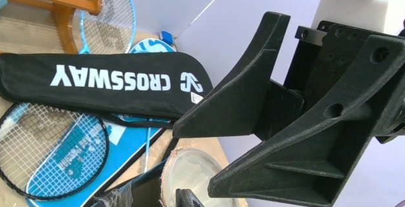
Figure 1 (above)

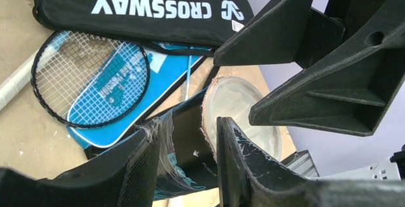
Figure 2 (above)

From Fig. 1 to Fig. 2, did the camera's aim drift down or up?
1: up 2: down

2: down

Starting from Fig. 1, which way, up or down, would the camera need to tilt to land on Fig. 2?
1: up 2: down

2: down

